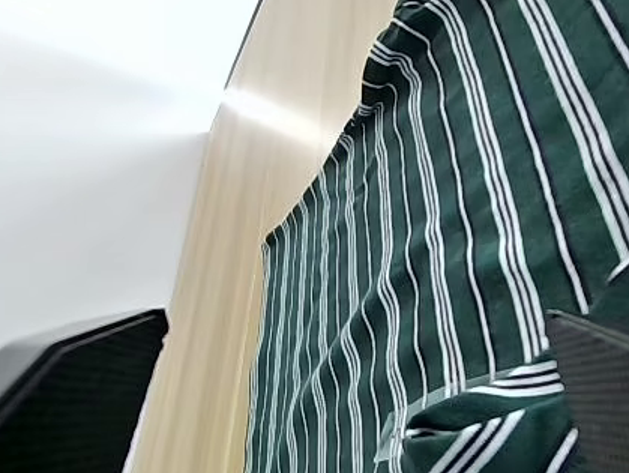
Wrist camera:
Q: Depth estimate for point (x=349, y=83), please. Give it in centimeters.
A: 34.1
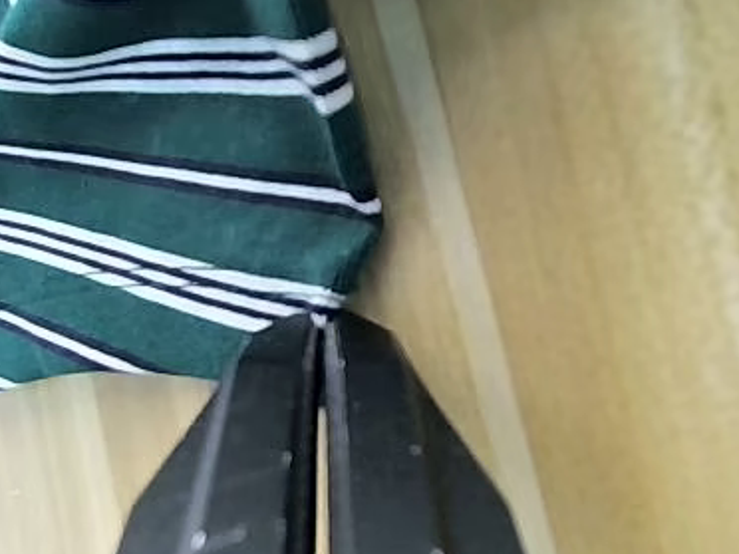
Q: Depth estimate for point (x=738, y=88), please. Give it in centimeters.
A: 7.4
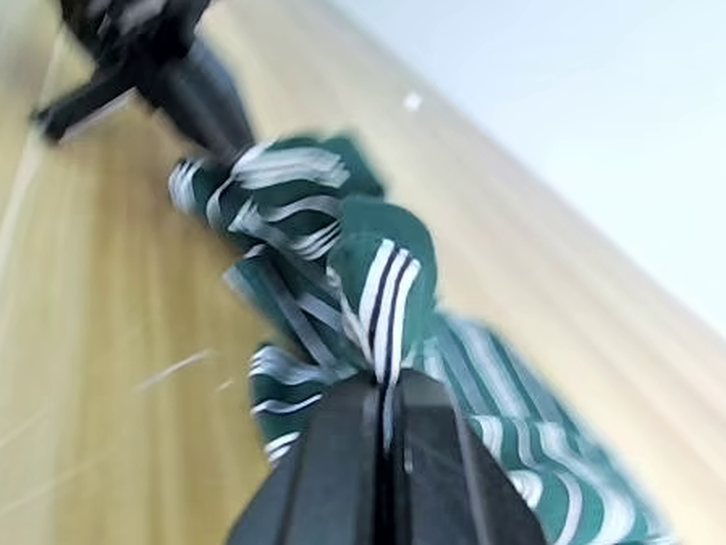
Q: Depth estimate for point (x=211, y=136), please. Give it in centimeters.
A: 25.4
